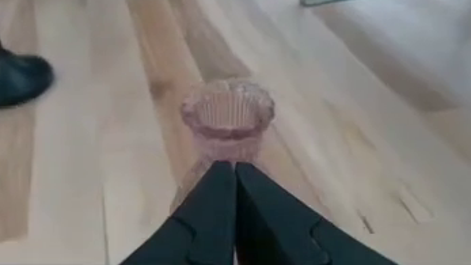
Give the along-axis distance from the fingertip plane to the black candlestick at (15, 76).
23.6cm

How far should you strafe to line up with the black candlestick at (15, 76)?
Left by 15.0cm

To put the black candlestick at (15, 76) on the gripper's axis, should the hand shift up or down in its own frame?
Down

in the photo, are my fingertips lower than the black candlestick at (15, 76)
Yes

